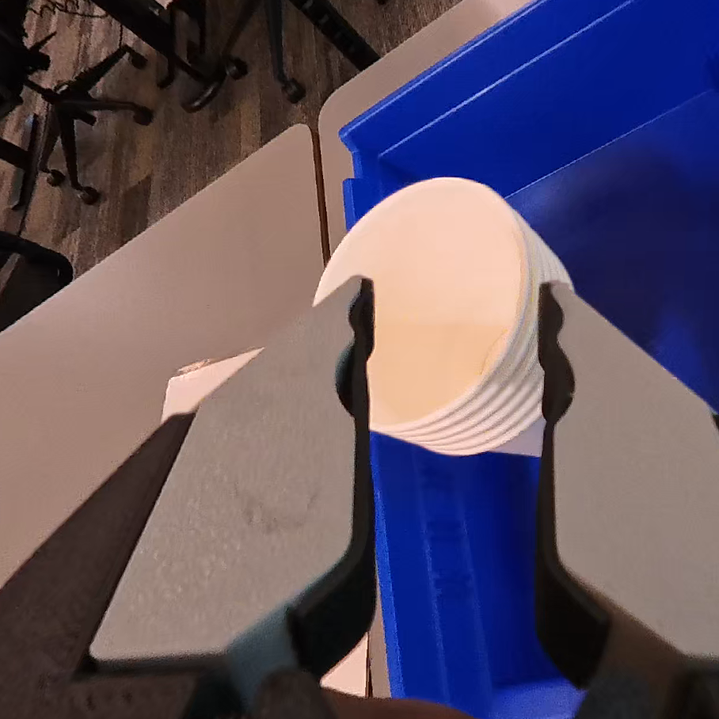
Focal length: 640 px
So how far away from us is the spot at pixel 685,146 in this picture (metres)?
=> I'd say 0.31 metres.
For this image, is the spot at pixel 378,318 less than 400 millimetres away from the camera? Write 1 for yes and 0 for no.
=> 1
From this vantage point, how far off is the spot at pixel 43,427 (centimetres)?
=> The spot at pixel 43,427 sits about 68 centimetres away.
